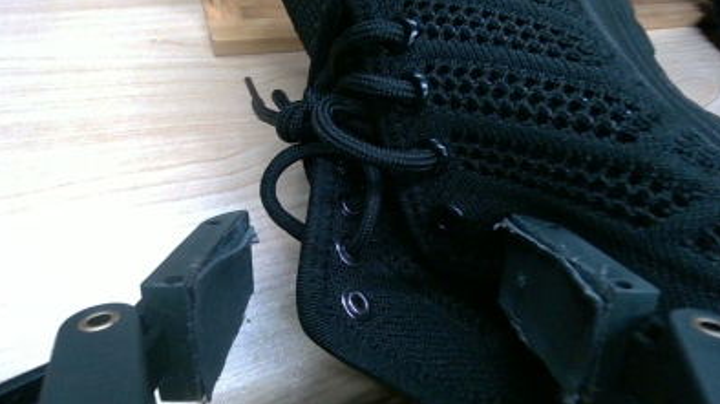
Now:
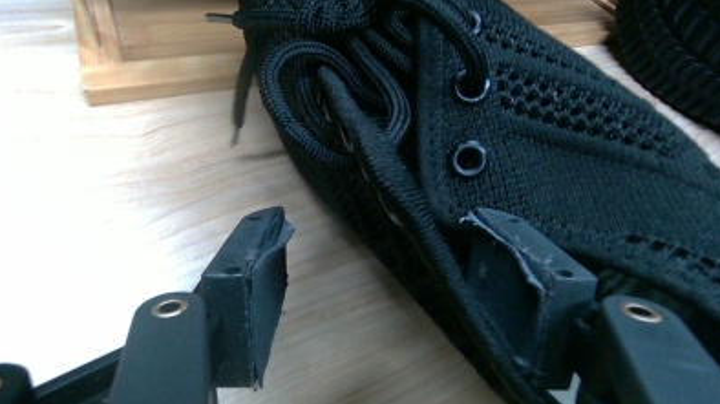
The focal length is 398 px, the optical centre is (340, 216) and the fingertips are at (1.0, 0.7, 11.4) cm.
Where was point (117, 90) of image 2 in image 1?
[239, 42]
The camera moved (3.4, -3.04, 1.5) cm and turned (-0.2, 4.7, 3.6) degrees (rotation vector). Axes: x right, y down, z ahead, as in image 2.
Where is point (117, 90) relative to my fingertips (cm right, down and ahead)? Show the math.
Match in image 1: (239, 42)
Lens distortion: small
Corrected for the turn = (239, 42) rotated by (0.2, -4.7, -3.6) degrees = (192, 44)
Shift in x = 192 - 117 = 75 px
Pixels from centre = 192 - 340 = -148 px
Depth = (focal length * move right - pixels from centre * move ahead) / shift = (398 * 3.4 - (-148) * 1.5) / 75 = (1353.2 - (-222)) / 75 = 1575.2 / 75 = 21.0 cm
Right of the camera = (x - centre x) * depth / focal length = (117 - 340) * 21.0 / 398 = -11.8 cm
Down from the camera = (y - centre y) * depth / focal length = (90 - 216) * 21.0 / 398 = -6.6 cm
Offset = (right, down, depth) - fingertips = (-11.8, -6.6, 21.0) - (1.0, 0.7, 11.4) = (-12.8, -7.3, 9.6) cm
Between the fingers? no
